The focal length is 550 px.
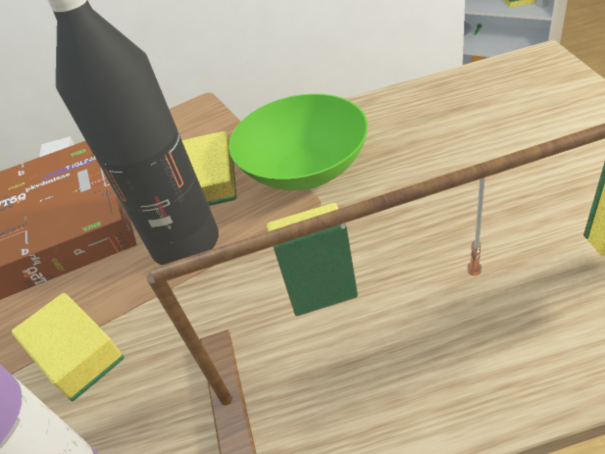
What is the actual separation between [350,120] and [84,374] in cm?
44.8

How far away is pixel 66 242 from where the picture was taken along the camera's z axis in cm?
65.3

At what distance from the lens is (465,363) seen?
19.74 inches

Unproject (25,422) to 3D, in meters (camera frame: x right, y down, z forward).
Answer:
(-0.189, 0.133, 0.376)

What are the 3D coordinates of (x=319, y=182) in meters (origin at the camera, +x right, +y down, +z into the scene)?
(0.020, -0.053, 0.665)

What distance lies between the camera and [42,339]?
0.56 m

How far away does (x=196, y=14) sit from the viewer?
106.6 cm

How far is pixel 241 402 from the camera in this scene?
1.645 feet

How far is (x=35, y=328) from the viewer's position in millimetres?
572

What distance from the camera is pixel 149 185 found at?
0.57 m

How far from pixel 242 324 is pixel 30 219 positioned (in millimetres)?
316

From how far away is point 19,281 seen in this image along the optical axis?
0.66m

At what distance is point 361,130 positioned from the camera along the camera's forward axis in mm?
714

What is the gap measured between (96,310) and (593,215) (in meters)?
0.52

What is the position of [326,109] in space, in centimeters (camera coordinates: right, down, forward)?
(3.3, -16.3, 76.6)
